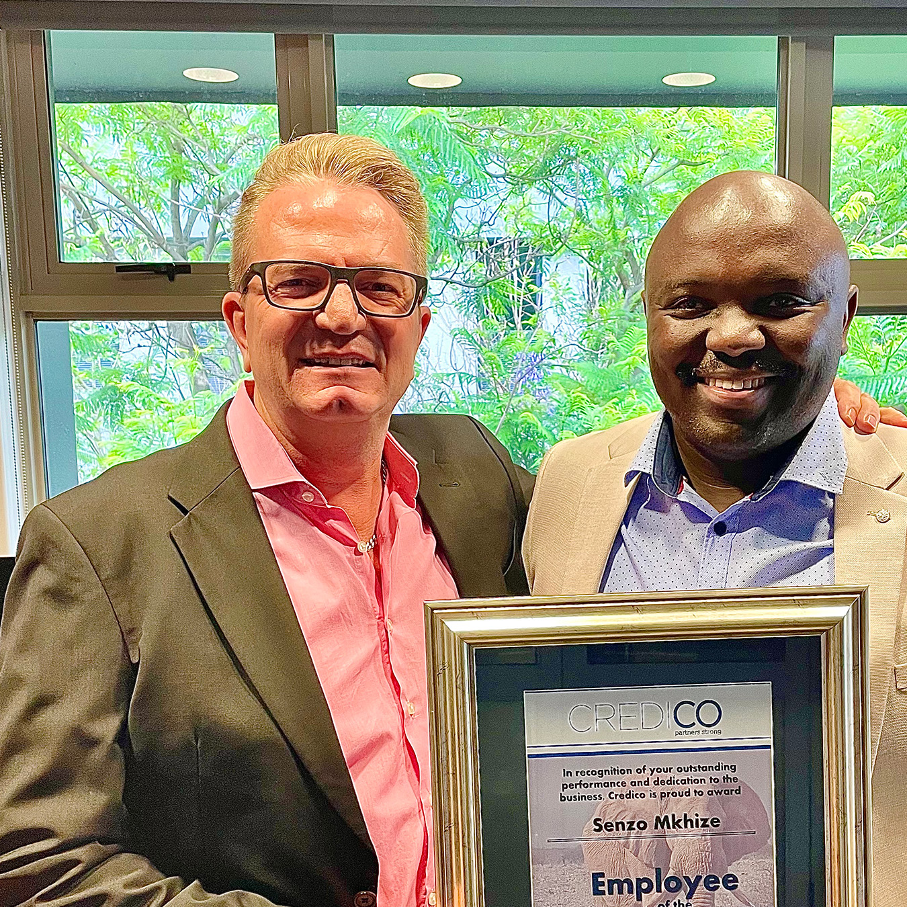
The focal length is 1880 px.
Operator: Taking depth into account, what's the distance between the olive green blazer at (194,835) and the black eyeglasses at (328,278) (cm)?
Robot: Best guess: 44.9 cm.
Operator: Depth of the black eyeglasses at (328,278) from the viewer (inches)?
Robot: I'd estimate 58.2 in.
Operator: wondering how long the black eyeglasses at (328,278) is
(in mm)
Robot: It measures roughly 144 mm.
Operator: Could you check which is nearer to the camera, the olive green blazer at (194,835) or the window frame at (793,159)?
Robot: The olive green blazer is nearer.
